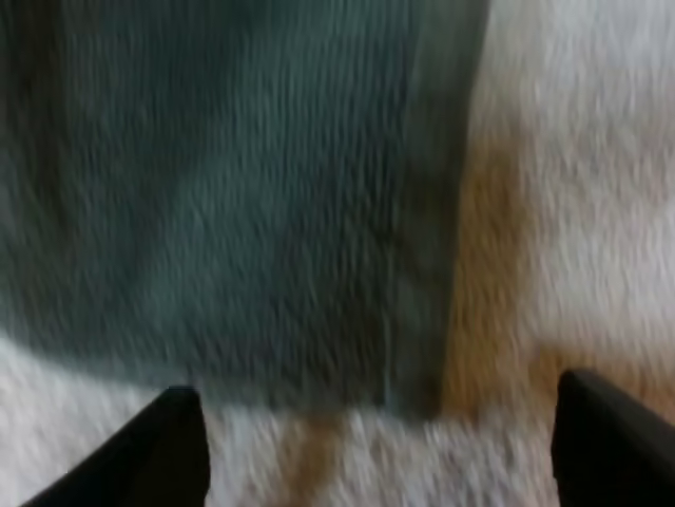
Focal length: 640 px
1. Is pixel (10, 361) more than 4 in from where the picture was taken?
Yes
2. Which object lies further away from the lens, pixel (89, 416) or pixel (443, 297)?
pixel (89, 416)
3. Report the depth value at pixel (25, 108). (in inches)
5.9
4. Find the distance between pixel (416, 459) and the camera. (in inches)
5.6
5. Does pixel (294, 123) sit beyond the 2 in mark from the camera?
Yes
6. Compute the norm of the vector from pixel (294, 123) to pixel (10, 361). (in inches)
3.7
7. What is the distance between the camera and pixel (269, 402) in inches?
5.8
